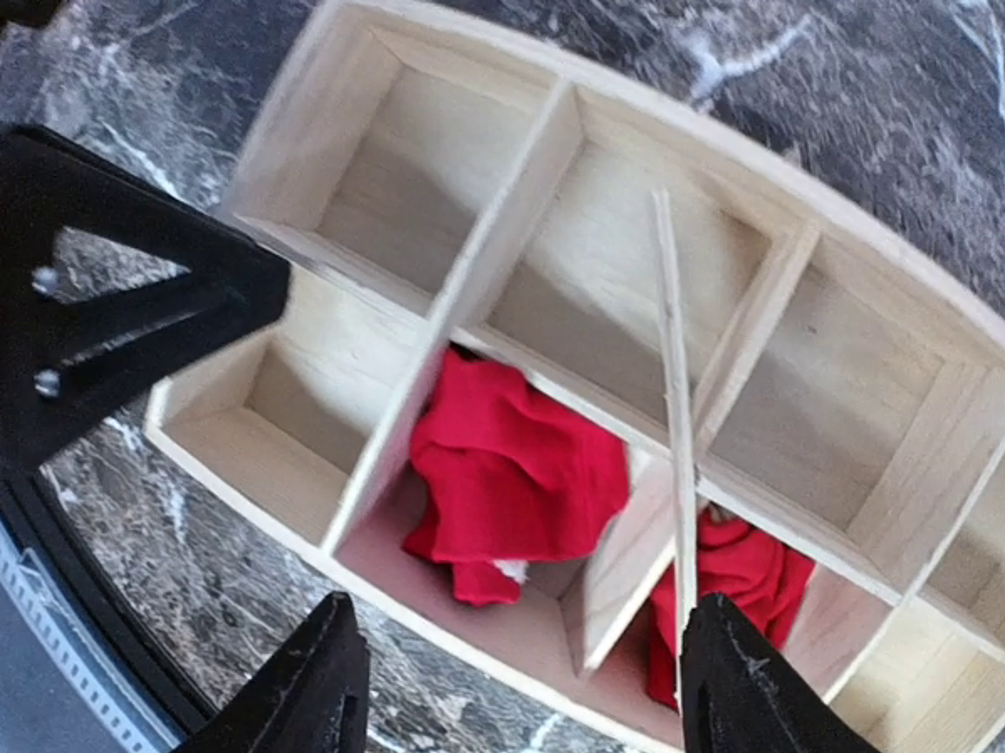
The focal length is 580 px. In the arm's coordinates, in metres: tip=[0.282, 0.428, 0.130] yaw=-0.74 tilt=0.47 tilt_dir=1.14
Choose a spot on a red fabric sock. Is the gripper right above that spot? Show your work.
Red fabric sock: pixel (527, 482)
Where the gripper would land: (577, 452)
Offset right in the image ≈ -0.014 m
Offset up in the image ≈ -0.007 m
Image right, in the arm's axes = (cos(yaw), sin(yaw)) = (cos(-0.74), sin(-0.74)) = (0.738, -0.674)
Image up, in the arm's axes = (-sin(yaw), cos(yaw)) = (0.674, 0.738)
Move = offset right · image right + offset up · image up = -0.014 · (0.738, -0.674) + (-0.007) · (0.674, 0.738) = (-0.015, 0.004) m
Goal = tip + move = (0.282, 0.428) + (-0.015, 0.004) = (0.267, 0.432) m
Length of the move = √((-0.015)² + 0.004²) = 0.016 m
Lined up (within 0.02 m)? 0.016 < 0.02, so yes
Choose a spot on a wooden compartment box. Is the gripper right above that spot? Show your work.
Wooden compartment box: pixel (460, 183)
Where the gripper would land: (577, 452)
Offset right in the image ≈ -0.041 m
Offset up in the image ≈ 0.087 m
Image right, in the arm's axes = (cos(yaw), sin(yaw)) = (cos(-0.74), sin(-0.74)) = (0.738, -0.674)
Image up, in the arm's axes = (-sin(yaw), cos(yaw)) = (0.674, 0.738)
Move = offset right · image right + offset up · image up = -0.041 · (0.738, -0.674) + 0.087 · (0.674, 0.738) = (0.028, 0.092) m
Goal = tip + move = (0.282, 0.428) + (0.028, 0.092) = (0.310, 0.520) m
Length of the move = √(0.028² + 0.092²) = 0.096 m
Lined up (within 0.02 m)? 0.096 ≥ 0.02, so no
